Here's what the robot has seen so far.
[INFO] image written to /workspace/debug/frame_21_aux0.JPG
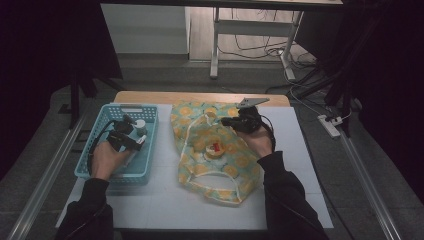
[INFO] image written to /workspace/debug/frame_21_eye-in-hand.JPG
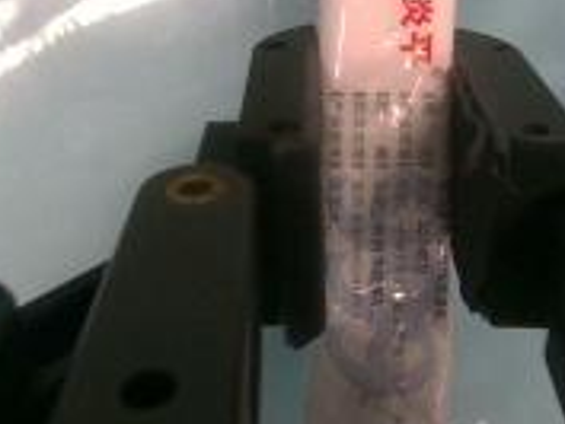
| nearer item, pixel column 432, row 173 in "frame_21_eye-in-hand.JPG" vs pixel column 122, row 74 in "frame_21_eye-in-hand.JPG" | pixel column 432, row 173 in "frame_21_eye-in-hand.JPG" |
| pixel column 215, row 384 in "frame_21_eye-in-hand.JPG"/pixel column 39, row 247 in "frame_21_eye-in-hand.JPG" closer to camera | pixel column 215, row 384 in "frame_21_eye-in-hand.JPG" |
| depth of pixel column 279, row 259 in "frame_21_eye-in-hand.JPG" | 86 mm |
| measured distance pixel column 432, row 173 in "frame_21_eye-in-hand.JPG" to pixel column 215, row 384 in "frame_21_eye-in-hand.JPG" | 50 mm |
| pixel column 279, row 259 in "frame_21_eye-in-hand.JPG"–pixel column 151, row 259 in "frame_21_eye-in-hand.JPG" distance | 21 mm |
